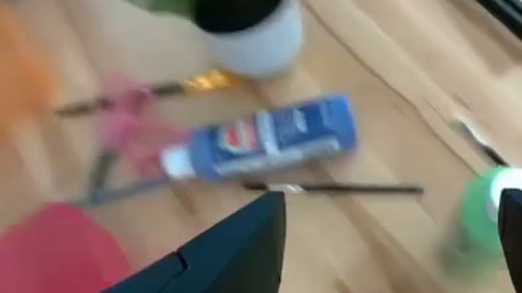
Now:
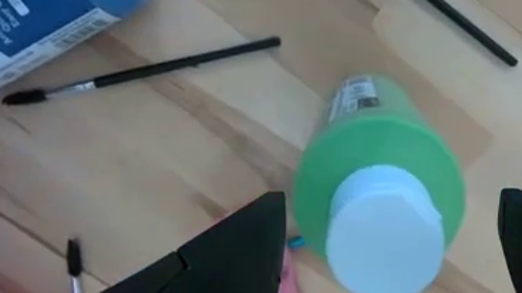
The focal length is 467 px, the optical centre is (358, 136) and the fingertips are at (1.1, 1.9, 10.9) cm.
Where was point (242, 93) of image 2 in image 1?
[392, 219]
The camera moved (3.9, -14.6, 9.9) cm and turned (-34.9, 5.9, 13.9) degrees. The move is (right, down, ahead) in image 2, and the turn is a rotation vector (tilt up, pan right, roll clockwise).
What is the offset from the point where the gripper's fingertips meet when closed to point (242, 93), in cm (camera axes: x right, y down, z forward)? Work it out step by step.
In image 1: (392, 219)
Lens distortion: small
With the camera's turn undone = (392, 219) rotated by (34.9, -5.9, -13.9) degrees = (327, -83)
Shift in y = -83 - 93 = -176 px
Pixels from centre = -83 - 136 = -219 px
Depth = (focal length * move down - pixels from centre * move ahead) / shift = (467 * (-14.6) - (-219) * 9.9) / (-176) = (-6818.2 - (-2168.1)) / (-176) = -4650.1 / (-176) = 26.4 cm
Right of the camera = (x - centre x) * depth / focal length = (242 - 358) * 26.4 / 467 = -6.6 cm
Down from the camera = (y - centre y) * depth / focal length = (93 - 136) * 26.4 / 467 = -2.4 cm
From the fingertips = (right, down, depth) - fingertips = (-6.6, -2.4, 26.4) - (1.1, 1.9, 10.9) = (-7.7, -4.3, 15.5) cm
Between the fingers? no
